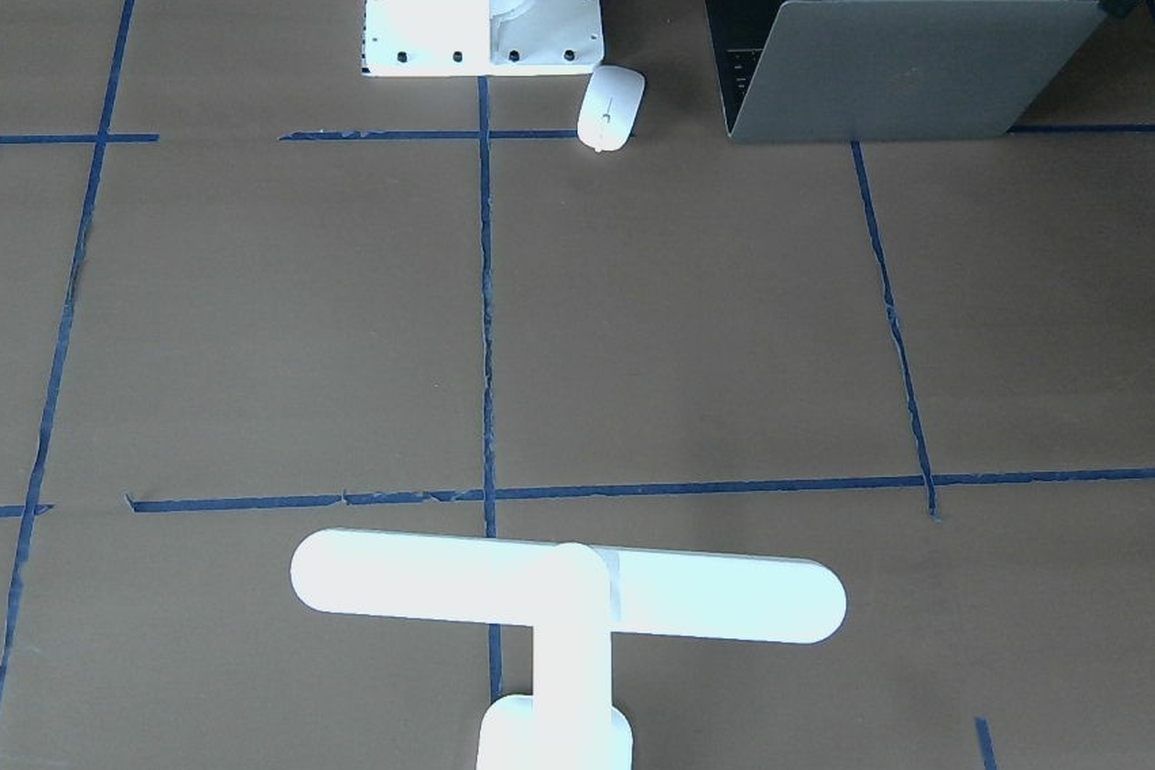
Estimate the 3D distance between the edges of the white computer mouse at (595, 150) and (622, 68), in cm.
10.8
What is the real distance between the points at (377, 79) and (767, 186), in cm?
43.6
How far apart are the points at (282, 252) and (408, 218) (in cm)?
12.9
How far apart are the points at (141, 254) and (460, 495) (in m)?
0.40
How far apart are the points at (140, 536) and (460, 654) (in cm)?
29.6
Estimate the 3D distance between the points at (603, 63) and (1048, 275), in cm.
52.0
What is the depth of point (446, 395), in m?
0.88
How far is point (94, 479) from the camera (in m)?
0.82
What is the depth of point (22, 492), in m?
0.82
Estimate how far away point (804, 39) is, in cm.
84.0
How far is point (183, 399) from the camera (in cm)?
85.8
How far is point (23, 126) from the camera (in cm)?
97.2
